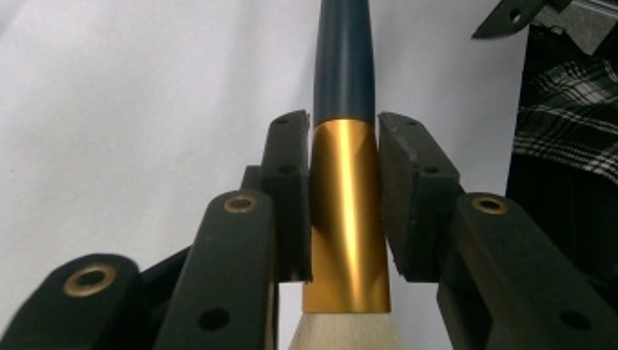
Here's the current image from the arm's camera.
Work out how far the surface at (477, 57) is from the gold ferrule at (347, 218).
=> The surface at (477, 57) and the gold ferrule at (347, 218) sit about 18.3 cm from each other.
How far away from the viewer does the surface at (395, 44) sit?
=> The range from the camera to the surface at (395, 44) is 22.2 cm.
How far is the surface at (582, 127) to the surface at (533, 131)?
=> The Euclidean distance from the surface at (582, 127) to the surface at (533, 131) measures 2.4 cm.
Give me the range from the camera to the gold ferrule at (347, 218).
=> The gold ferrule at (347, 218) has a depth from the camera of 8.3 cm.
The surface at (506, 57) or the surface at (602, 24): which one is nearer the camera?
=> For the surface at (506, 57) versus the surface at (602, 24), closer to the camera is the surface at (506, 57).
